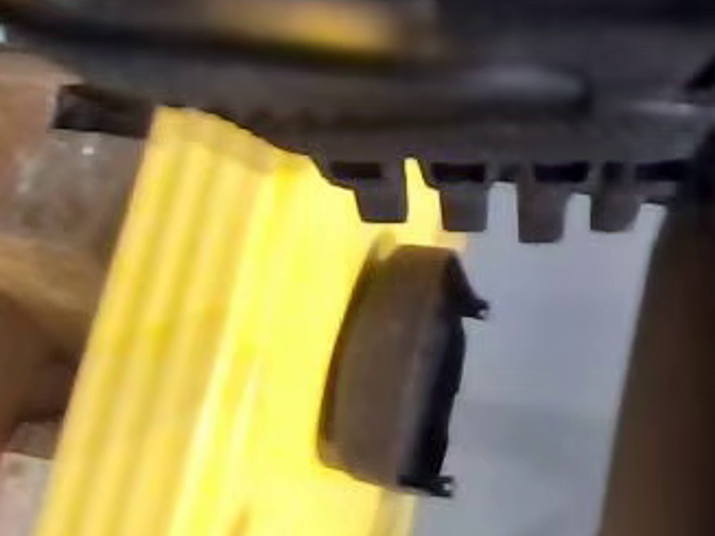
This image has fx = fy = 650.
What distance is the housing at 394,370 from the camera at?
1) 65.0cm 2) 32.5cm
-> 2)
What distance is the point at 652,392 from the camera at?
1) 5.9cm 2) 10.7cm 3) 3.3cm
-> 1)
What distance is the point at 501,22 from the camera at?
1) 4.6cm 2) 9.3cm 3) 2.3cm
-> 1)
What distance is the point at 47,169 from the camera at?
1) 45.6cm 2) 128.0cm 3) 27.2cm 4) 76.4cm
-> 1)
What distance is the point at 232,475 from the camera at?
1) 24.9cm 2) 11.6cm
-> 1)
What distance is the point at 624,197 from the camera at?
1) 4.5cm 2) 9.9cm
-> 2)
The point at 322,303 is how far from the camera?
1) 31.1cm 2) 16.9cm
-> 1)
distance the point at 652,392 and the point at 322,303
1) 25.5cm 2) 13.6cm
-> 1)
